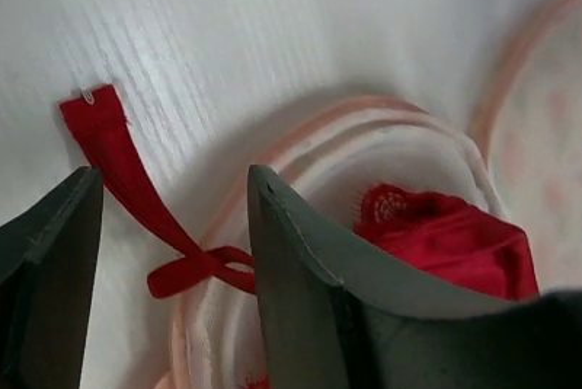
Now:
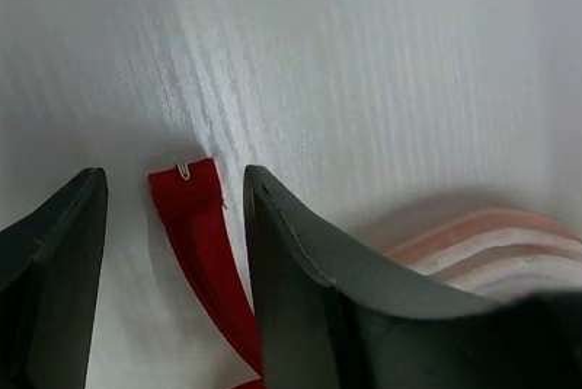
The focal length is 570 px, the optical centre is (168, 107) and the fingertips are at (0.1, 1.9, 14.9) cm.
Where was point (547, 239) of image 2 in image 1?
[399, 114]
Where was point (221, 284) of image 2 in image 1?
[134, 185]
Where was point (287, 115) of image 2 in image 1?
[170, 42]
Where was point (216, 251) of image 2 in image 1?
[125, 159]
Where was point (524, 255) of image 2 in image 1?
[380, 127]
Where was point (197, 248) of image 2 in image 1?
[109, 159]
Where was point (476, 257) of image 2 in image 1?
[342, 134]
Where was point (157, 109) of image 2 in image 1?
[60, 51]
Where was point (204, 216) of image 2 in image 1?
[111, 132]
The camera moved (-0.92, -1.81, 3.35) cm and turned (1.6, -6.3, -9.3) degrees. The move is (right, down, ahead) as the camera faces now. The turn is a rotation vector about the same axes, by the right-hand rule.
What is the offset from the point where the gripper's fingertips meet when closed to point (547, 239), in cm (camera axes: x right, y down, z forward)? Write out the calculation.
Same point in image 1: (399, 114)
Lens distortion: small
Corrected for the turn = (399, 114) rotated by (-1.6, 6.3, 9.3) degrees = (470, 175)
Shift in x = 470 - 547 = -77 px
Pixels from centre = 470 - 168 = 302 px
Depth = (focal length * move right - pixels from centre * move ahead) / shift = (570 * (-0.92) - 302 * 3.35) / (-77) = (-524.4 - 1011.7) / (-77) = -1536.1 / (-77) = 19.9 cm
Right of the camera ≈ 13.4 cm
Down from the camera ≈ 4.7 cm
From the fingertips = (right, down, depth) - fingertips = (13.4, 4.7, 19.9) - (0.1, 1.9, 14.9) = (13.3, 2.8, 5.0) cm
Between the fingers? no
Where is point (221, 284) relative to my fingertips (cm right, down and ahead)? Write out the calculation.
Same point in image 1: (134, 185)
Lens distortion: small
Corrected for the turn = (134, 185) rotated by (-1.6, 6.3, 9.3) degrees = (183, 200)
Shift in y = 200 - 284 = -84 px
Pixels from centre = 200 - 107 = 93 px
Depth = (focal length * move down - pixels from centre * move ahead) / shift = (570 * (-1.81) - 93 * 3.35) / (-84) = (-1031.7 - 311.55) / (-84) = -1343.25 / (-84) = 16.0 cm
Right of the camera = (x - centre x) * depth / focal length = (221 - 168) * 16.0 / 570 = 1.5 cm
Down from the camera = (y - centre y) * depth / focal length = (284 - 107) * 16.0 / 570 = 5.0 cm
From the fingertips = (right, down, depth) - fingertips = (1.5, 5.0, 16.0) - (0.1, 1.9, 14.9) = (1.4, 3.1, 1.1) cm
Between the fingers? no
